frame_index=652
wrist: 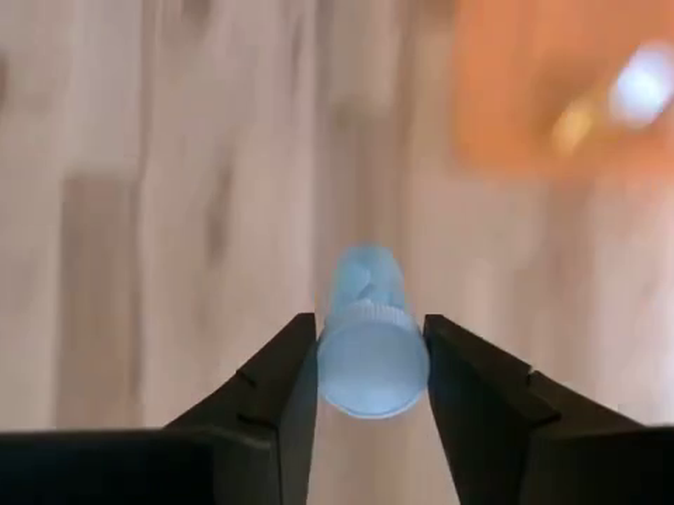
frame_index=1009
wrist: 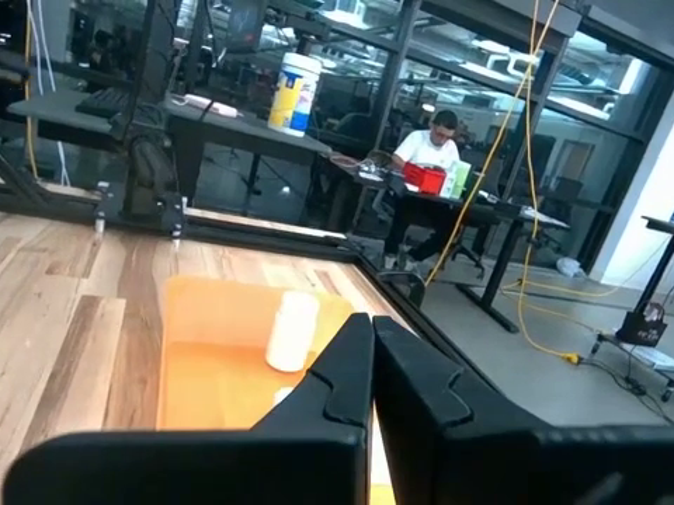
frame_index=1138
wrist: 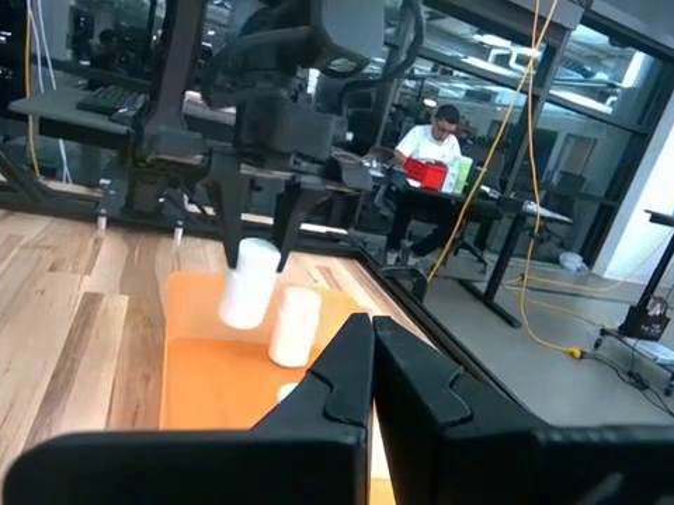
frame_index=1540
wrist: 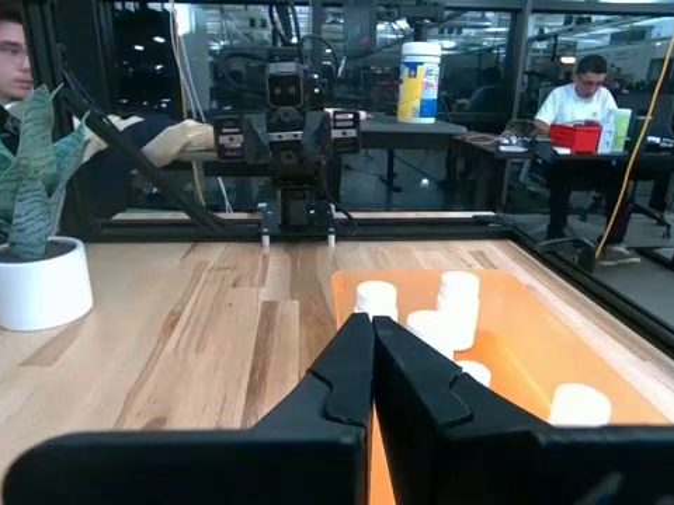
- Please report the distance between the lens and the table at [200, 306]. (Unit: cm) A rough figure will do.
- 54 cm
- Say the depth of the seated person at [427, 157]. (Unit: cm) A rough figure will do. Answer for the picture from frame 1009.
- 272 cm
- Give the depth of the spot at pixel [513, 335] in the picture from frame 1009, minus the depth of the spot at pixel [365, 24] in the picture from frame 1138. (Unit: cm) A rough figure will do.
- 278 cm
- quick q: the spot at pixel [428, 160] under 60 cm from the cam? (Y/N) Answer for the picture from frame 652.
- Y
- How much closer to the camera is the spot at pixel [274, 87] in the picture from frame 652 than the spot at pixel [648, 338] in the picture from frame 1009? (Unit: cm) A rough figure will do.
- 287 cm
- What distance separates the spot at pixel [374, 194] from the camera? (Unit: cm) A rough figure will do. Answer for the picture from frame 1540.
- 326 cm
